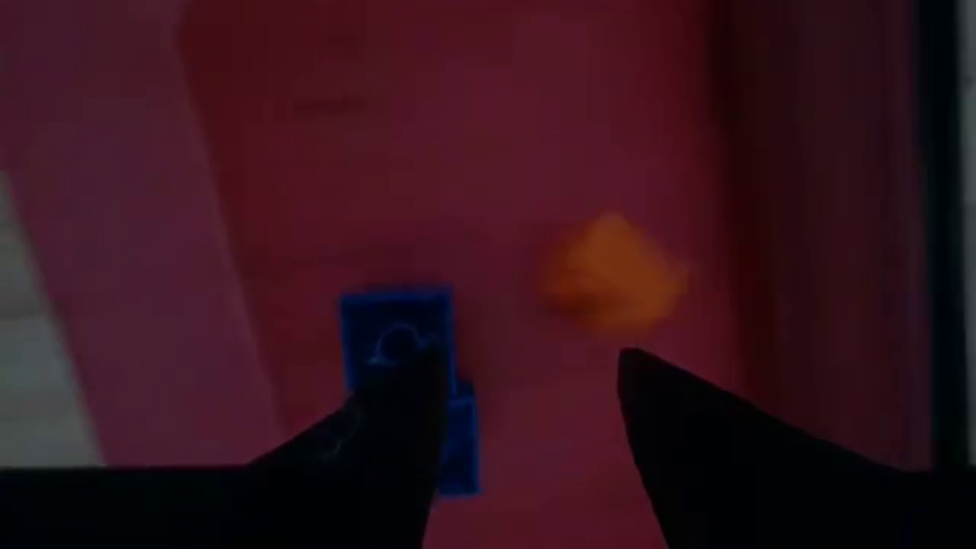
- Jaw opening for the orange block near (615, 284) in cm? Just the number.
= 4.4
- If I'm looking through this camera, how far away is the orange block near (615, 284) in cm? Just the number.
= 17.9
